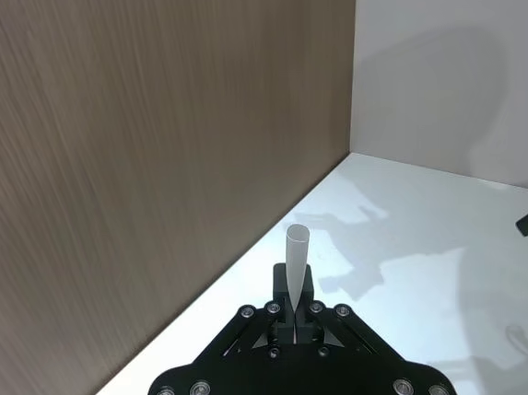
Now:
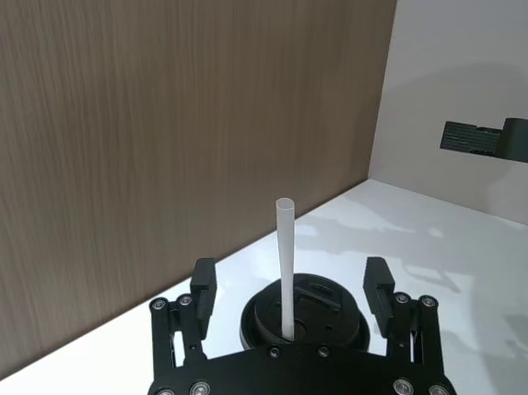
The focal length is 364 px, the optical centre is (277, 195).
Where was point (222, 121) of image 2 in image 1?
[190, 156]
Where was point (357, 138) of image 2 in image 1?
[334, 118]
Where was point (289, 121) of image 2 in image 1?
[261, 128]
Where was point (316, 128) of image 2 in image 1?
[290, 125]
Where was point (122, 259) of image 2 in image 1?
[117, 315]
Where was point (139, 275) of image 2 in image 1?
[137, 322]
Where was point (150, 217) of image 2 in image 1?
[136, 270]
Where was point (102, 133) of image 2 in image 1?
[68, 215]
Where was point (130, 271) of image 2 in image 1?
[127, 322]
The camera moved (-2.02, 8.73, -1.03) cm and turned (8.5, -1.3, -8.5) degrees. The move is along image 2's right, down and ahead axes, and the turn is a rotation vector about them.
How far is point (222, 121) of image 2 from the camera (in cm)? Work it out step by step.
Same point in image 1: (190, 156)
Lens distortion: small
Without the rotation = (190, 156) rotated by (-8.5, 1.3, 8.5) degrees = (202, 198)
Parallax in y = 198 - 121 = 77 px
Pixels from centre = 198 - 195 = 3 px
Depth = (focal length * move down - pixels from centre * move ahead) / parallax = (364 * 8.73 - 3 * (-1.03)) / 77 = (3177.72 - (-3.09)) / 77 = 3180.81 / 77 = 41.3 cm
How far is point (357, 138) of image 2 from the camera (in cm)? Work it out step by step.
Same point in image 1: (334, 118)
Lens distortion: small
Without the rotation = (334, 118) rotated by (-8.5, 1.3, 8.5) degrees = (348, 182)
Parallax in y = 182 - 138 = 44 px
Pixels from centre = 182 - 195 = -13 px
Depth = (focal length * move down - pixels from centre * move ahead) / parallax = (364 * 8.73 - (-13) * (-1.03)) / 44 = (3177.72 - 13.39) / 44 = 3164.33 / 44 = 71.9 cm
